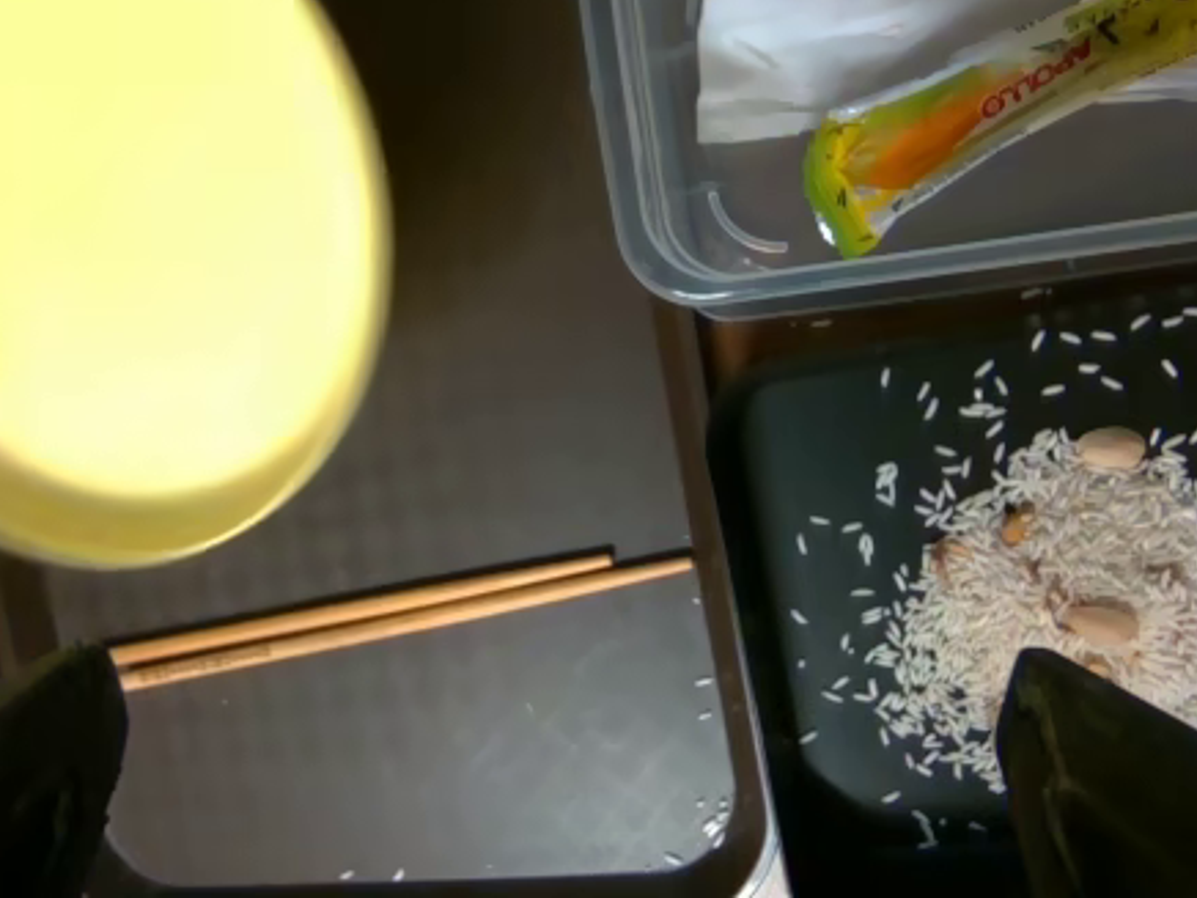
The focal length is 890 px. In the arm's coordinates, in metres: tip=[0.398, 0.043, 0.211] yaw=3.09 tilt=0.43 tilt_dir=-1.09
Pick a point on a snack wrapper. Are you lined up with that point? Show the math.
Snack wrapper: at (1050, 48)
Spot straight below the gripper: (694, 470)
Error right in the image ~ 0.097 m
Error up in the image ~ 0.125 m
Image right, in the arm's axes = (cos(yaw), sin(yaw)) = (cos(3.09), sin(3.09)) = (-0.999, 0.052)
Image up, in the arm's axes = (-sin(yaw), cos(yaw)) = (-0.052, -0.999)
Move = error right * image right + error up * image up = 0.097 * (-0.999, 0.052) + 0.125 * (-0.052, -0.999) = (-0.103, -0.120) m
New position = tip + move = (0.398, 0.043) + (-0.103, -0.120) = (0.295, -0.077) m
Distance to move = sqrt((-0.103)**2 + (-0.120)**2) = 0.158 m
Lined up (within 0.02 m)? 0.158 >= 0.02, so no
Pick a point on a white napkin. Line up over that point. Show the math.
White napkin: at (860, 9)
Spot straight below the gripper: (694, 470)
Error right in the image ~ 0.048 m
Error up in the image ~ 0.141 m
Image right, in the arm's axes = (cos(yaw), sin(yaw)) = (cos(3.09), sin(3.09)) = (-0.999, 0.052)
Image up, in the arm's axes = (-sin(yaw), cos(yaw)) = (-0.052, -0.999)
Move = error right * image right + error up * image up = 0.048 * (-0.999, 0.052) + 0.141 * (-0.052, -0.999) = (-0.055, -0.138) m
New position = tip + move = (0.398, 0.043) + (-0.055, -0.138) = (0.343, -0.095) m
Distance to move = sqrt((-0.055)**2 + (-0.138)**2) = 0.149 m
Lined up to begin with (within 0.02 m)? 0.149 >= 0.02, so no
